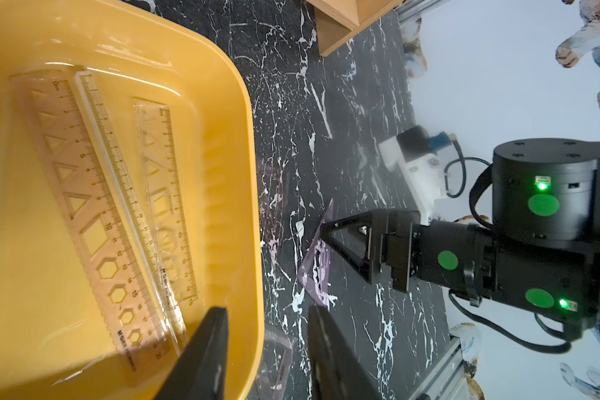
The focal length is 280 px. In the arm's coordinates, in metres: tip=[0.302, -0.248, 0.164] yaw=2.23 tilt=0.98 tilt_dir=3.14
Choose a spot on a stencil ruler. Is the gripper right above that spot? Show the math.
Stencil ruler: pixel (59, 99)
Where the gripper would land: (130, 278)
Offset right in the picture: about -0.058 m
Offset up in the picture: about 0.113 m
Picture right, in the arm's axes = (cos(yaw), sin(yaw)) = (cos(2.23), sin(2.23)) = (-0.612, 0.790)
Picture up, in the arm's axes = (-sin(yaw), cos(yaw)) = (-0.790, -0.612)
Move = offset right * picture right + offset up * picture up = -0.058 * (-0.612, 0.790) + 0.113 * (-0.790, -0.612) = (-0.054, -0.115) m
New position = tip + move = (0.302, -0.248) + (-0.054, -0.115) = (0.248, -0.363) m
Distance to move = sqrt((-0.054)^2 + (-0.115)^2) = 0.127 m
Lined up (within 0.02 m)? 0.127 >= 0.02, so no
